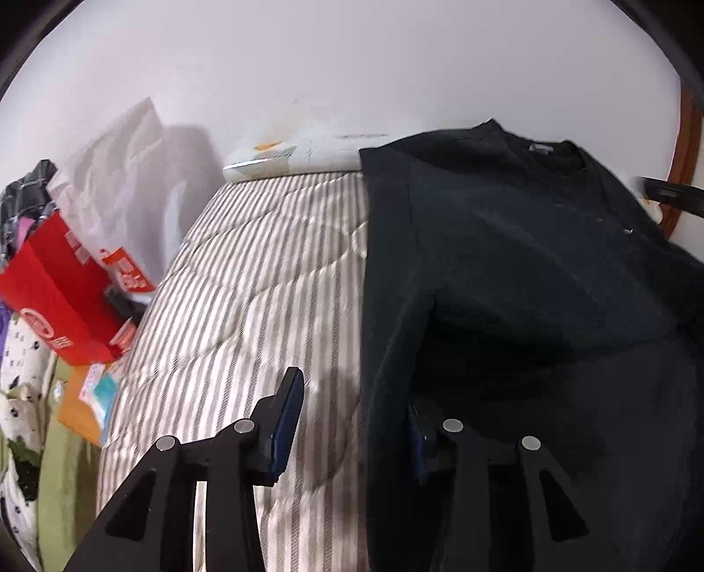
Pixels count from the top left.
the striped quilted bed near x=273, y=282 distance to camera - 193 millimetres
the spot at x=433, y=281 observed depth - 148 millimetres
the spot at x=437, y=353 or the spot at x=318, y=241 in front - The spot at x=437, y=353
